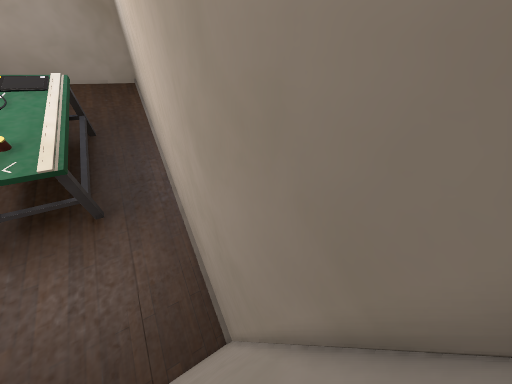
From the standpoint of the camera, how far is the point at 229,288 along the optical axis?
80.8 cm

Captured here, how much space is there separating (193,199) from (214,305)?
1.004 m

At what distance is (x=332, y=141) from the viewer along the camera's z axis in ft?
0.489

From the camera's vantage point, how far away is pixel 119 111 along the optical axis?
295.6 cm

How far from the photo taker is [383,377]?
0.441 feet

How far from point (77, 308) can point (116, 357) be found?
1.592 ft

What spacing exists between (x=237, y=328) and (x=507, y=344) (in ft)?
3.531

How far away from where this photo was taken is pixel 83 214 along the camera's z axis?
184.0 cm

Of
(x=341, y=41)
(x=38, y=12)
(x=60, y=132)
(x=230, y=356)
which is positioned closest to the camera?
(x=341, y=41)

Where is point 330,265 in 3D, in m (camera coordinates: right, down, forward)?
(0.078, 0.077, 0.193)

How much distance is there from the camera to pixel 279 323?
0.377 meters

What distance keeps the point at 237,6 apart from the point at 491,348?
13.65 inches

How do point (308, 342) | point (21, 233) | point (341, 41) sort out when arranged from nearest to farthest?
1. point (341, 41)
2. point (308, 342)
3. point (21, 233)

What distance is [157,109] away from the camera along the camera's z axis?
4.632 ft

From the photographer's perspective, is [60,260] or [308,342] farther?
[60,260]

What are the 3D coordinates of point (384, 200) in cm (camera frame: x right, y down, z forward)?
(8.9, 0.6, 12.6)

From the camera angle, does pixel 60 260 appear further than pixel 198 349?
Yes

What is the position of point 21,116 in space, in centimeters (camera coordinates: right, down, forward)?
(-196.4, -63.2, 153.5)

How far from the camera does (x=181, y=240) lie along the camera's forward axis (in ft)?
6.102

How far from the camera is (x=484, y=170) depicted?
8.4cm

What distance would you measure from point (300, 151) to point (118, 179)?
8.511 feet

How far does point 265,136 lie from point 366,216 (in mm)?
146

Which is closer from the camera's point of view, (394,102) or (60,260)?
(394,102)
